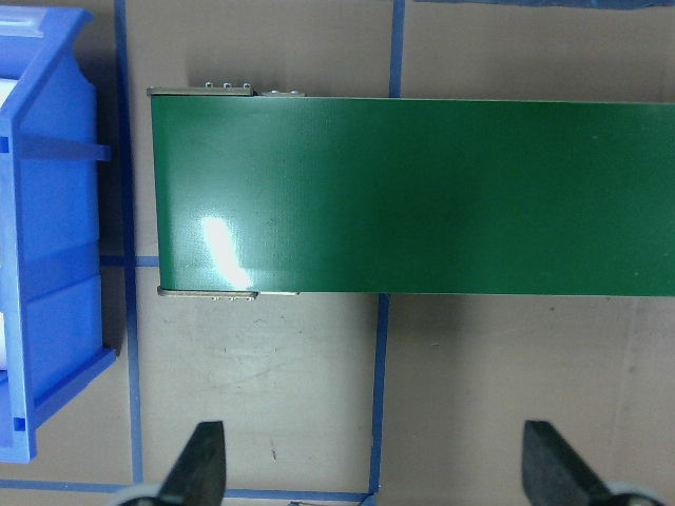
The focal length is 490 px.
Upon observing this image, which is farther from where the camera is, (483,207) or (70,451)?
(70,451)

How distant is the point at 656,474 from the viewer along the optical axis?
495mm

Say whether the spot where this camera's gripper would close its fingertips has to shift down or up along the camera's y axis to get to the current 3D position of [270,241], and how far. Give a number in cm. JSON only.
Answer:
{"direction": "up", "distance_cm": 6.8}

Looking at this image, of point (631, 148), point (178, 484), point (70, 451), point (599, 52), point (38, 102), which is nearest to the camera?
point (178, 484)

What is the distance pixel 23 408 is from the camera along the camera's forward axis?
335 mm

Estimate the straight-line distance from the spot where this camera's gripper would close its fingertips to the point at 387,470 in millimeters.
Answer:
372

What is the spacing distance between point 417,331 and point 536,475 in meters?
0.34

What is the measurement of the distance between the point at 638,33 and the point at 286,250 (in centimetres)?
35.8

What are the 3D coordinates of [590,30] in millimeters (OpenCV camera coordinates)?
(216, -195, 422)

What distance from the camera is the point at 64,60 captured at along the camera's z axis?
14.54 inches

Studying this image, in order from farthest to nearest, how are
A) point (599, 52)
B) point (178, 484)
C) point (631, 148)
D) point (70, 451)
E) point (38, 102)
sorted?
point (70, 451)
point (599, 52)
point (631, 148)
point (38, 102)
point (178, 484)

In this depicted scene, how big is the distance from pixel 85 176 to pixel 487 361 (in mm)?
401

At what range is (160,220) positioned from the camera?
383mm

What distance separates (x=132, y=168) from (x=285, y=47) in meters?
0.17

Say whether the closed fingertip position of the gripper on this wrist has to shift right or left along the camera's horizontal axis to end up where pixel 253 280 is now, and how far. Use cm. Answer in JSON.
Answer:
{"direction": "left", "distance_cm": 8.1}

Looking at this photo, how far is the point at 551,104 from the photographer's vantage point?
14.38 inches

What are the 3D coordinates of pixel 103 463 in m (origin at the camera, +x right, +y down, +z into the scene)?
(-0.239, 0.211, 0.493)

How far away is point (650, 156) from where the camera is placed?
1.221 feet

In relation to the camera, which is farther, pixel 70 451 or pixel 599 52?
pixel 70 451

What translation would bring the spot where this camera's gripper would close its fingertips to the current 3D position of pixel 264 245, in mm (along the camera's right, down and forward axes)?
(-72, -65, 224)

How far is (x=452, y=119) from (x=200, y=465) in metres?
0.31

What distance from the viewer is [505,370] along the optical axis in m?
0.48

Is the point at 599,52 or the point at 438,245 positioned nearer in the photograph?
the point at 438,245

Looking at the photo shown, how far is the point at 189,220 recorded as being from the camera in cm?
38.2

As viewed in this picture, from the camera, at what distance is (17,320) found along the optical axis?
0.33 m

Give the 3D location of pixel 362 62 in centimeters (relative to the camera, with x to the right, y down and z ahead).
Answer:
(1.9, -16.8, 42.7)

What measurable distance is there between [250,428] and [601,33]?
48.7cm
